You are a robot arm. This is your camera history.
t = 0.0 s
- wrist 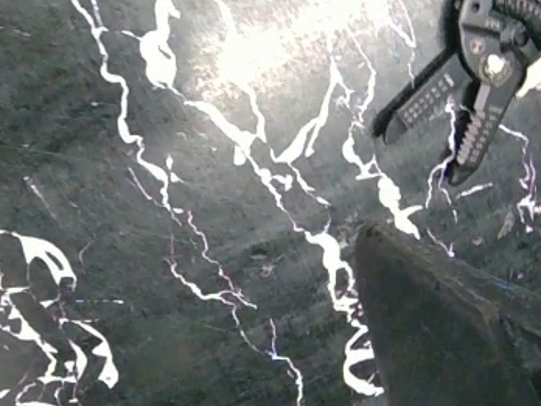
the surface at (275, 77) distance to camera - 10 inches
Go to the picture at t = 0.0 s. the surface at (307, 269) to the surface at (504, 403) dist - 8 inches
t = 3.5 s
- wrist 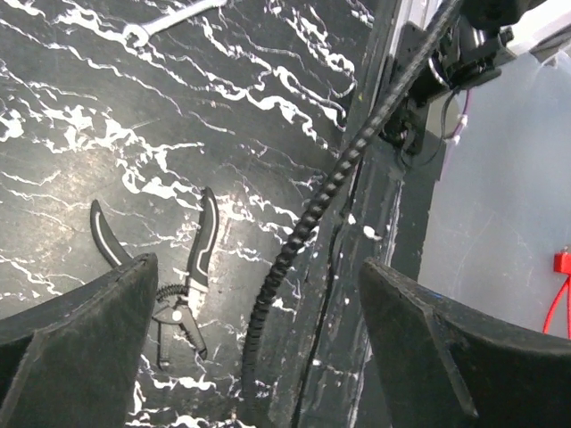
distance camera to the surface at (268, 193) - 17 inches
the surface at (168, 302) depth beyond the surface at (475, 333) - 11 inches
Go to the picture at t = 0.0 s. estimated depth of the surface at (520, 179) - 12 inches
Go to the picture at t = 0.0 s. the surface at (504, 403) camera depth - 4 inches
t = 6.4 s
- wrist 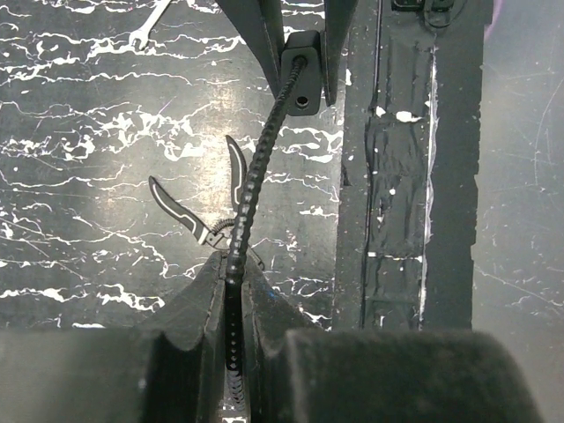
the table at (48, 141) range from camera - 18 inches
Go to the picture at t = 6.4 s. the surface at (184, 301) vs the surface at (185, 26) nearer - the surface at (184, 301)
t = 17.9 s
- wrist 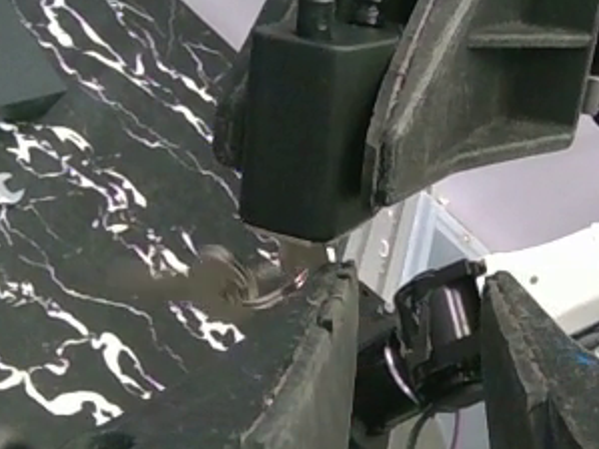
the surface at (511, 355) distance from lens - 4 inches
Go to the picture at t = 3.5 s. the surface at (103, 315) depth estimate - 4 inches
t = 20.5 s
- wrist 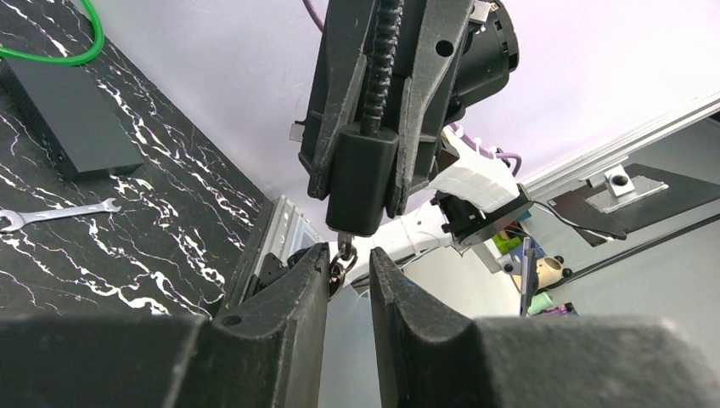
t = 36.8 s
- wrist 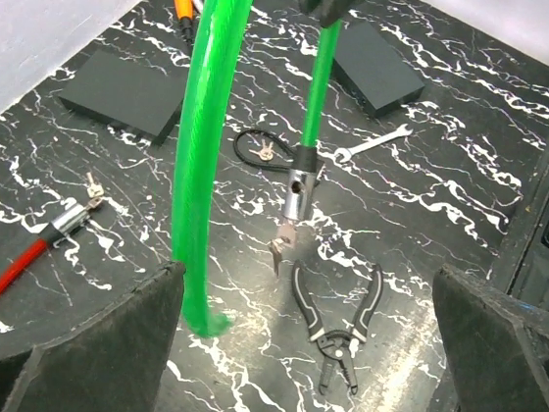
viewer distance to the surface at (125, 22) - 29 inches
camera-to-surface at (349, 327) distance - 21 inches
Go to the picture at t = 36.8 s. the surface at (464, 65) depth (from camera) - 28 inches
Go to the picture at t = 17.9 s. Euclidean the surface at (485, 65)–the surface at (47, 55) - 20 inches
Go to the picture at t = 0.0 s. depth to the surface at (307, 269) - 11 inches
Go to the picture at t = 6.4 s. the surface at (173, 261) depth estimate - 18 inches
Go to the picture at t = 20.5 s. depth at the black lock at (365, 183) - 5 inches
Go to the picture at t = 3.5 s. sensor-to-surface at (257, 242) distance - 16 inches
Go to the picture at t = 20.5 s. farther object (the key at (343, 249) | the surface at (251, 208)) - the surface at (251, 208)
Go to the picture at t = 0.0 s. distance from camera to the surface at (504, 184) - 12 inches
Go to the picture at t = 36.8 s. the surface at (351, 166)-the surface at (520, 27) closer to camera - the surface at (351, 166)
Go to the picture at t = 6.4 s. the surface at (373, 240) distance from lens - 18 inches
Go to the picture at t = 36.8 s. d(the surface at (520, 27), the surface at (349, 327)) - 25 inches
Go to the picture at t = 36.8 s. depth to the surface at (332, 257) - 22 inches
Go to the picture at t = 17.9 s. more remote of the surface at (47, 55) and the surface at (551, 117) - the surface at (47, 55)
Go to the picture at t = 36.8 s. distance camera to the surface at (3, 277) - 21 inches
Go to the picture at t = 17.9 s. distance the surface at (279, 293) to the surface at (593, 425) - 23 inches
